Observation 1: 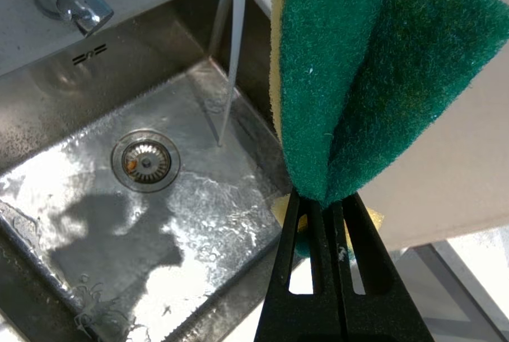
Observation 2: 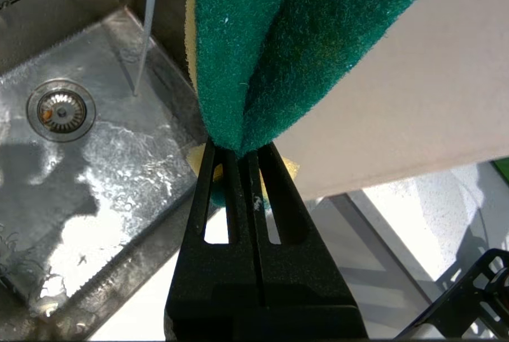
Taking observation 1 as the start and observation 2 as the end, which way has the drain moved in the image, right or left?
left
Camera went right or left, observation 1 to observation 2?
right
